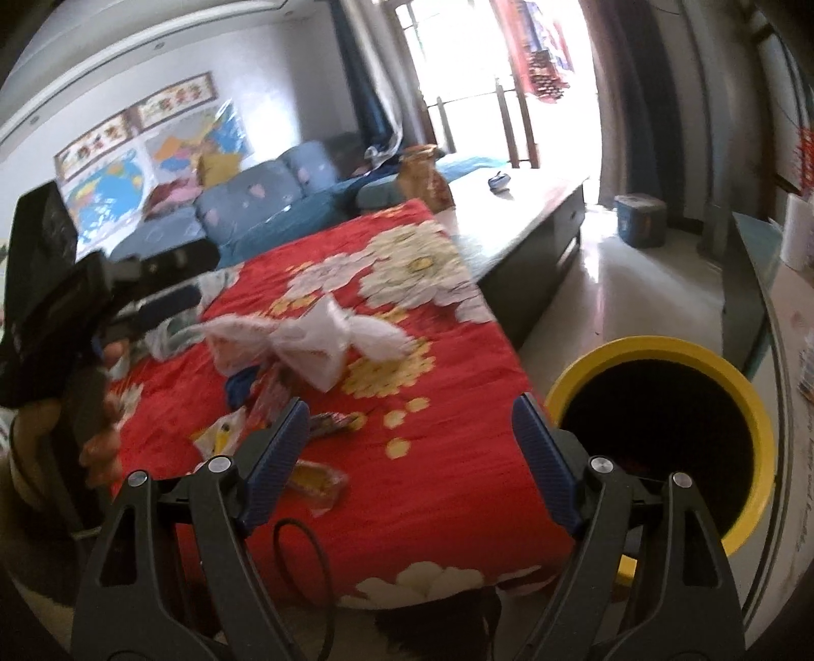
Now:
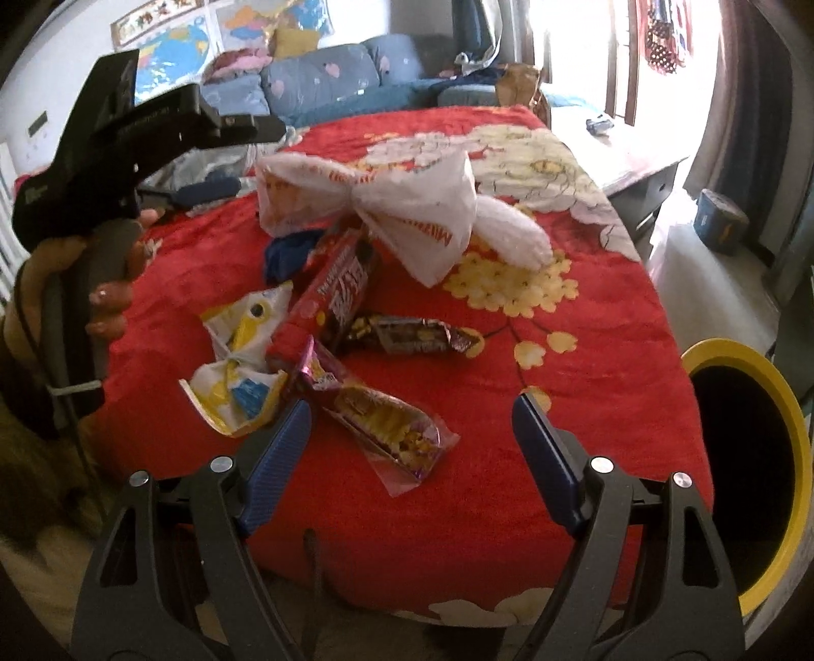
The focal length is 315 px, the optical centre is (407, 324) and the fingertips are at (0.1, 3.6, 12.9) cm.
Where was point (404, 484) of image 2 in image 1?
[322, 509]
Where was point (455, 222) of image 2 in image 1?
[330, 346]
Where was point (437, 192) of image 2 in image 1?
[317, 329]
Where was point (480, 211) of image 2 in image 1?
[352, 331]
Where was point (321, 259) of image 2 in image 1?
[259, 386]
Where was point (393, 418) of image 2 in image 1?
[313, 474]
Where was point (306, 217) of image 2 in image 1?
[246, 359]
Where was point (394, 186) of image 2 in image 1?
[290, 330]
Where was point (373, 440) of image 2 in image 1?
[303, 488]
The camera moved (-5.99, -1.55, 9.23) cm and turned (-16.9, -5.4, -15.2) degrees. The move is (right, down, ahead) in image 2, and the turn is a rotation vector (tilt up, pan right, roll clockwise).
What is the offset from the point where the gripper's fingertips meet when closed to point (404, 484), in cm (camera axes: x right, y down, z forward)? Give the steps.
Match in image 1: (322, 509)
Lens distortion: too large to triangulate
Depth by eye ≈ 12.0 cm
Right of the camera ≈ -0.1 cm
Down from the camera ≈ 6.8 cm
Offset = (right, down, depth) - fingertips = (-0.1, 6.8, 12.0) - (0.1, 3.6, 12.9) = (-0.2, 3.2, -0.9) cm
Between the fingers? no
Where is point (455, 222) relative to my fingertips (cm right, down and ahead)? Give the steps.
Match in image 1: (330, 346)
Lens distortion: small
Corrected for the turn = (330, 346) rotated by (16.9, 5.4, 15.2) degrees = (368, 236)
Parallax in x = 368 - 455 = -87 px
Pixels from centre = 368 - 407 = -39 px
Depth = (focal length · move right - pixels from centre · move ahead) / parallax = (315 · (-5.99) - (-39) · 9.23) / (-87) = (-1886.85 - (-359.97)) / (-87) = -1526.88 / (-87) = 17.6 cm
Right of the camera ≈ 2.8 cm
Down from the camera ≈ -5.9 cm
Offset = (right, down, depth) - fingertips = (2.8, -5.9, 17.6) - (0.1, 3.6, 12.9) = (2.7, -9.5, 4.7) cm
Between the fingers? no
